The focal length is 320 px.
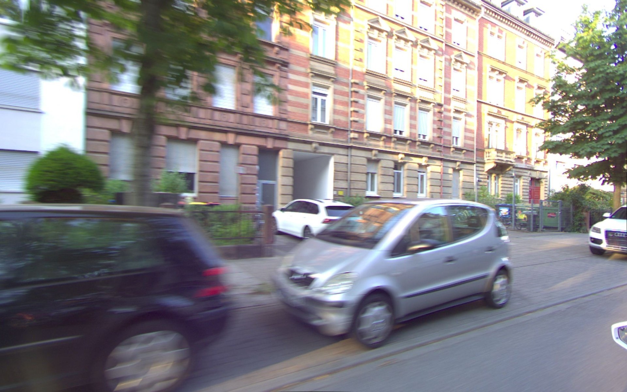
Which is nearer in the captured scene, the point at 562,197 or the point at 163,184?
the point at 163,184

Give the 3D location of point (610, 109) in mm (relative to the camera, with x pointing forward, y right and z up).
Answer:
(12276, 11232, 3267)

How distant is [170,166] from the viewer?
45.3 ft

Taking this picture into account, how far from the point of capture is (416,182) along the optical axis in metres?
21.4

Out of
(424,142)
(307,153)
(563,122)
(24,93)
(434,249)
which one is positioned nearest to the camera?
(434,249)

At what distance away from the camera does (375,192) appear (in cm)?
1946

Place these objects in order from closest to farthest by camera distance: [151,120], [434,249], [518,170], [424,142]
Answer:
[434,249] → [151,120] → [424,142] → [518,170]

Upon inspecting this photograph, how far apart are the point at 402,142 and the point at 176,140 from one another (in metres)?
13.2

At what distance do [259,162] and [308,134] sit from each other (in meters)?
2.93

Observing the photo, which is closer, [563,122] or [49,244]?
[49,244]

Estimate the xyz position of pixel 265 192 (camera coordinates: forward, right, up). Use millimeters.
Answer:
(16284, -2564, 259)

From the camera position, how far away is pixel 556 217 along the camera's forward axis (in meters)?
18.1

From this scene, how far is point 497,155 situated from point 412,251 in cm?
2479

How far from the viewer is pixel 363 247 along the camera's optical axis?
3.79 metres

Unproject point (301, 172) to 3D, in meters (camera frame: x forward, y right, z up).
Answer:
(21.12, -0.96, 1.62)

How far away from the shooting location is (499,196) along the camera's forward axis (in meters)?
26.1

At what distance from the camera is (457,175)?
23675 mm

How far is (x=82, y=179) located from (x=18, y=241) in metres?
6.09

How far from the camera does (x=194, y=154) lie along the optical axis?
46.9ft

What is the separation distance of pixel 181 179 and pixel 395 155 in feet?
42.4

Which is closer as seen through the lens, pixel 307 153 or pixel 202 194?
pixel 202 194

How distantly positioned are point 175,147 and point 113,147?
2288mm

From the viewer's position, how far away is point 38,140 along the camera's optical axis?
1137 centimetres
